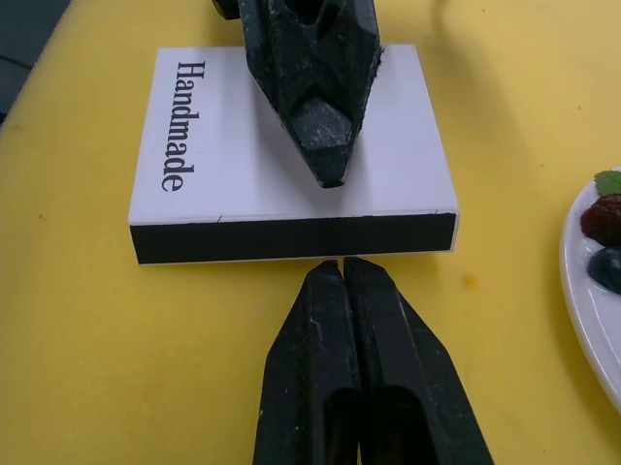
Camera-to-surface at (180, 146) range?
0.102 metres
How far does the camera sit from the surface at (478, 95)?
0.152 metres
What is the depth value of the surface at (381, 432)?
0.060 metres
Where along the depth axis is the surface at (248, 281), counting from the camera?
0.102 metres
